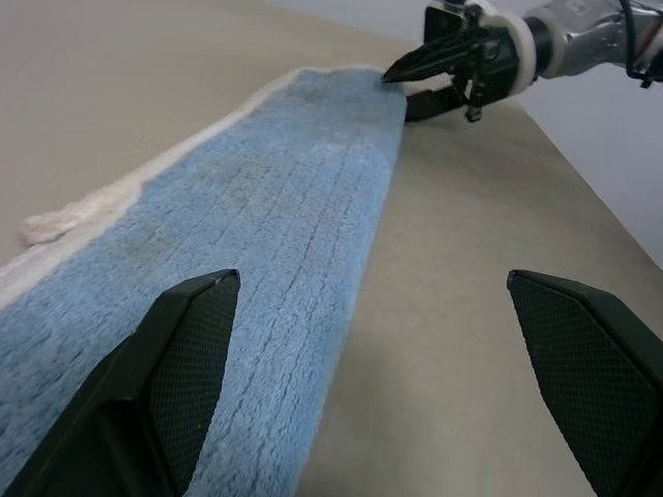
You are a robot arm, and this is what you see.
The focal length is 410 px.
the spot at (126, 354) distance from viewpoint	6.4 centimetres
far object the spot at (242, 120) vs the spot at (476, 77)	the spot at (476, 77)
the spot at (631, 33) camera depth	31.3 centimetres
